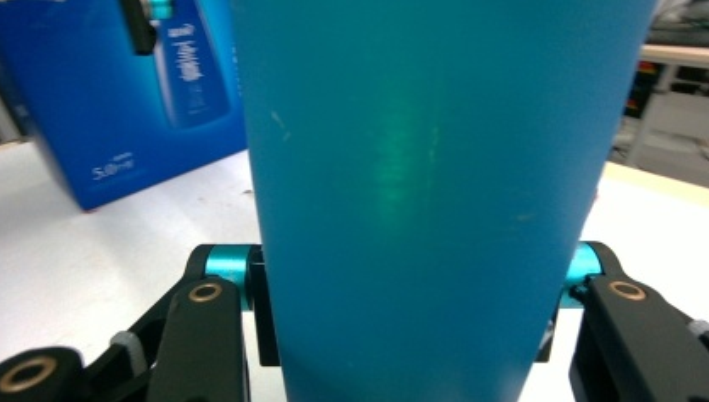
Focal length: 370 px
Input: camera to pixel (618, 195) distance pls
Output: 32.9 centimetres
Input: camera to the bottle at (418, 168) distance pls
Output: 4.5 centimetres
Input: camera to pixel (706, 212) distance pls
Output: 30.4 centimetres
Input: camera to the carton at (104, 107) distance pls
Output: 30.1 centimetres
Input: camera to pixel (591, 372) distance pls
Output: 7.2 centimetres
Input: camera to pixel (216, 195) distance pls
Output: 34.2 centimetres
